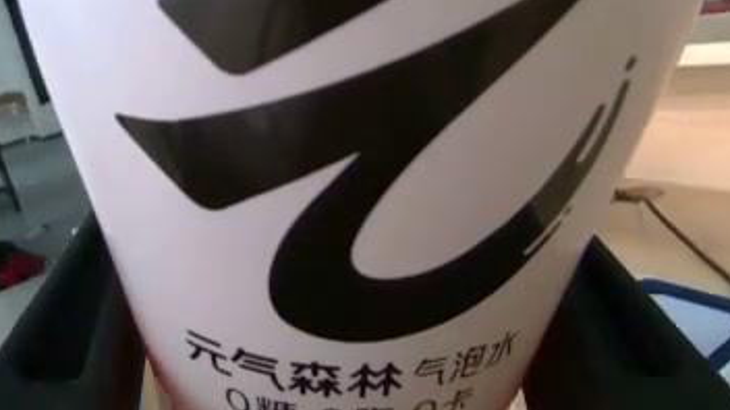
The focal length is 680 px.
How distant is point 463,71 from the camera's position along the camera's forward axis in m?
0.06

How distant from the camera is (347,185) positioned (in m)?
0.06

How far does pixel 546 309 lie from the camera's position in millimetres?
85

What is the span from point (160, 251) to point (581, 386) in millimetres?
54

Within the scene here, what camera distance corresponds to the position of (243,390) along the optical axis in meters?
0.08

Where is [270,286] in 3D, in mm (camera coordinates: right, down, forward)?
(-10, 8, 68)

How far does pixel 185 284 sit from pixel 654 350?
0.06 meters

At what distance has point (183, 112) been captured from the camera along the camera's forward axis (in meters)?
0.06

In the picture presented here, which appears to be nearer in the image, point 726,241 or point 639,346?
point 639,346

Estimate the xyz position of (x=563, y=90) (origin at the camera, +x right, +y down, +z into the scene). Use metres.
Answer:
(0.017, -0.010, 0.060)

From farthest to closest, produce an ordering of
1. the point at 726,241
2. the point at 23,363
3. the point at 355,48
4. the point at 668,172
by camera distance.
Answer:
the point at 668,172 → the point at 726,241 → the point at 23,363 → the point at 355,48

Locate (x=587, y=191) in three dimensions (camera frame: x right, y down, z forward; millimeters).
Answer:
(22, -1, 72)

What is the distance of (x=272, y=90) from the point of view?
2.17 inches

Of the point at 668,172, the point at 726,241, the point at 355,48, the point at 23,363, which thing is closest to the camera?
the point at 355,48

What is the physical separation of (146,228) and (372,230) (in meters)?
0.02

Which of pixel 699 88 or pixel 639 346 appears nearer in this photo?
pixel 639 346

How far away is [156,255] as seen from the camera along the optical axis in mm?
71

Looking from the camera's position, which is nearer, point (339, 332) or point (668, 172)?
point (339, 332)

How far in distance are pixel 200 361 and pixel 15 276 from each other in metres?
4.28

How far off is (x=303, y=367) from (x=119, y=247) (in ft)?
0.08

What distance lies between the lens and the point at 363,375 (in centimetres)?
7.6

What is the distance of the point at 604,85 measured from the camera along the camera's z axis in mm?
62
